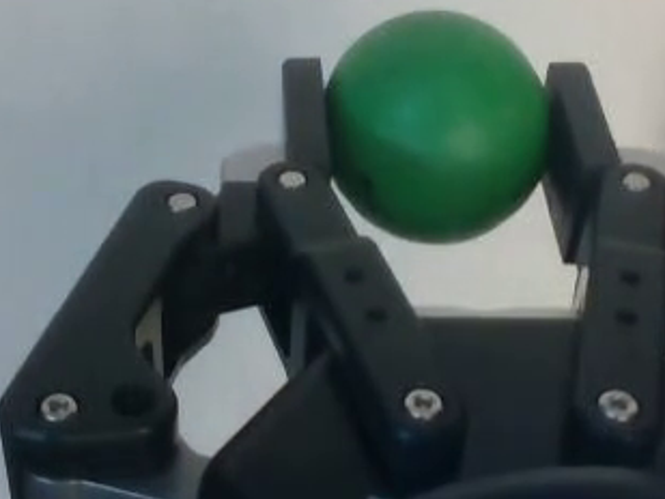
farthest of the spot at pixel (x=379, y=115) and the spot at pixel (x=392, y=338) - the spot at pixel (x=379, y=115)
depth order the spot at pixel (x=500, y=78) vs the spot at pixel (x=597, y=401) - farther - the spot at pixel (x=500, y=78)
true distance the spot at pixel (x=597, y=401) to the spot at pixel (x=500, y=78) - 81 mm
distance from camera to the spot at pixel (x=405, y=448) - 134 mm
